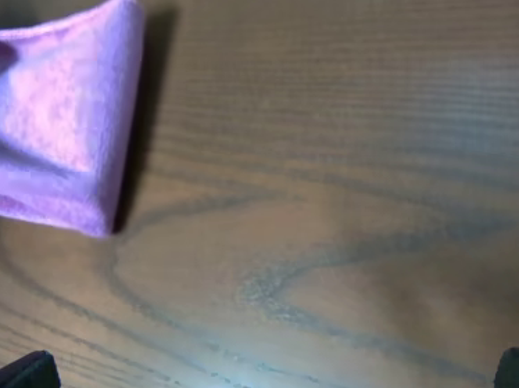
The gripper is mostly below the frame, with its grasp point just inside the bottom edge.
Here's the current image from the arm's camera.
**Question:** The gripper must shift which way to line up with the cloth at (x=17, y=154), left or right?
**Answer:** Left.

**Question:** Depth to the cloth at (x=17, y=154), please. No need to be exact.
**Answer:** 25 centimetres.

